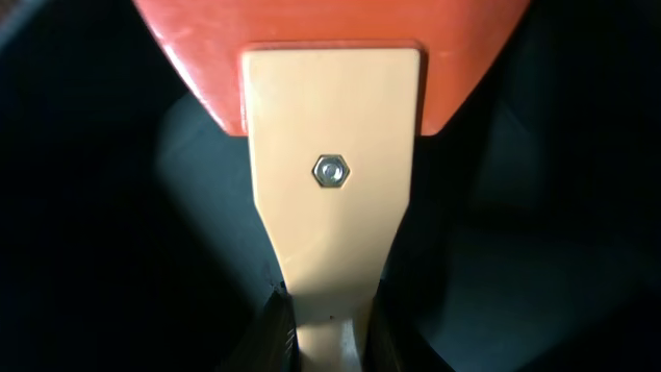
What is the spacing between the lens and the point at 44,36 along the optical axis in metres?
0.089

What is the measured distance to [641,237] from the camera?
141mm

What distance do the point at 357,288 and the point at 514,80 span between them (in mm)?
116

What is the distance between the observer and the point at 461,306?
15.2 cm

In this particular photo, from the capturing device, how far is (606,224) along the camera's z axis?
0.142m

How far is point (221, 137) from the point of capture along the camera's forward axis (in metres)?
0.155

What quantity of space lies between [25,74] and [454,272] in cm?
16.8

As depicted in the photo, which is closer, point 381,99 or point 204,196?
point 381,99

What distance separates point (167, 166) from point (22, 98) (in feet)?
0.211

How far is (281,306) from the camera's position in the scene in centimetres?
7.7

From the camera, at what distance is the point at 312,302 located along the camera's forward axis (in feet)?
0.245

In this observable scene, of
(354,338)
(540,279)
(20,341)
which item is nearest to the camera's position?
(354,338)

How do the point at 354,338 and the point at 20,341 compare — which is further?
the point at 20,341

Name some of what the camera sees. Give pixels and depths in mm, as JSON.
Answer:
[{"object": "handle", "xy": [330, 123], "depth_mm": 62}, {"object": "dark box floor", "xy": [538, 207], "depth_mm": 144}]

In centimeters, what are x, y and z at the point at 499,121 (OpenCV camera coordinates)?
(7.1, -2.7, 14.2)

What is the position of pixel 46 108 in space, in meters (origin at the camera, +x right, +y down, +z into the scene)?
(-0.092, -0.025, 0.107)

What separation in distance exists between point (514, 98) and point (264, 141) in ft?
0.399

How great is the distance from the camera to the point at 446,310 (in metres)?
0.153
